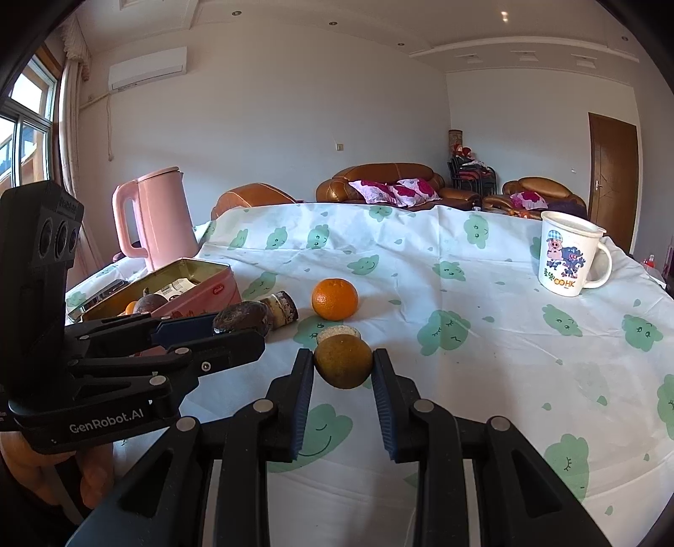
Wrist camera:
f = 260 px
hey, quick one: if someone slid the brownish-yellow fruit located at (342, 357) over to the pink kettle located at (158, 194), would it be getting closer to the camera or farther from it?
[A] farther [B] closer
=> [A]
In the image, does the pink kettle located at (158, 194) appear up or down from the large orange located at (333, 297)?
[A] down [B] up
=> [B]
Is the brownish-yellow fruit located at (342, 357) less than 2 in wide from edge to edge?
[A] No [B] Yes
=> [B]
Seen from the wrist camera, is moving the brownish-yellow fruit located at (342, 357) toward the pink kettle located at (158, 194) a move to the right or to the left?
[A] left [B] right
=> [A]
